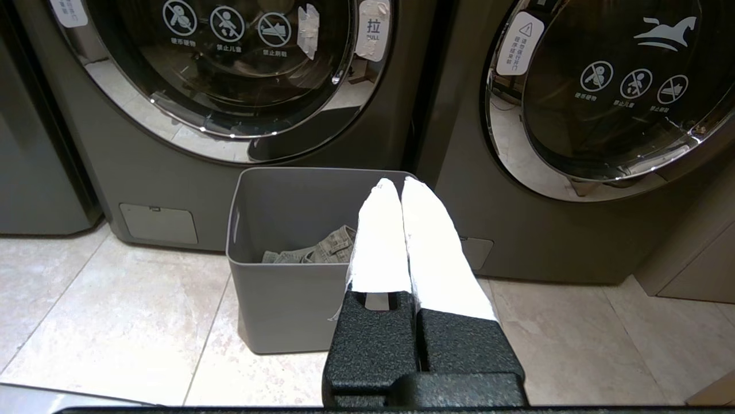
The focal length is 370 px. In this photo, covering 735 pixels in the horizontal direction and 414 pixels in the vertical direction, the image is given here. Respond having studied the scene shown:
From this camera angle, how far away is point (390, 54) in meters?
0.649

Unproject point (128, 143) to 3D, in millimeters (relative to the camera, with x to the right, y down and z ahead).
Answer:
(-473, -129, 730)

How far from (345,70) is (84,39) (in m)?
0.422

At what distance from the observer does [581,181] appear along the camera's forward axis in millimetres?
767

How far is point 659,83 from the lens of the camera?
2.153 ft

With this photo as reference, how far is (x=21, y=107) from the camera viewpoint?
2.304 ft

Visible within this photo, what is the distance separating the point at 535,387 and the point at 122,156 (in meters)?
0.984

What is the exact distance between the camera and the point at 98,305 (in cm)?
79.4

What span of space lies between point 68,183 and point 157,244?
22.8 centimetres

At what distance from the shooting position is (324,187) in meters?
0.796

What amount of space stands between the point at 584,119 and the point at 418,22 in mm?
364

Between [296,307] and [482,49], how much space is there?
0.547 metres

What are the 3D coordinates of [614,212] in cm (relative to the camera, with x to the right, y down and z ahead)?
(56.2, 0.9, 84.2)

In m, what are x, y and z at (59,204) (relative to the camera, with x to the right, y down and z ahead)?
(-0.707, -0.010, 0.843)

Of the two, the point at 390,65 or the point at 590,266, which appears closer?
the point at 390,65

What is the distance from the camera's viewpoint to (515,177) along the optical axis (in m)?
0.770

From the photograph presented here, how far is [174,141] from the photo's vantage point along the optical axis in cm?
71.3

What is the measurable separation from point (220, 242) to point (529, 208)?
2.399 feet

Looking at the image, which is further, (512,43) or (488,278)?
(488,278)

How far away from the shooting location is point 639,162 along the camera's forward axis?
754mm

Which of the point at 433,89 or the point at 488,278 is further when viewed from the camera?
the point at 488,278
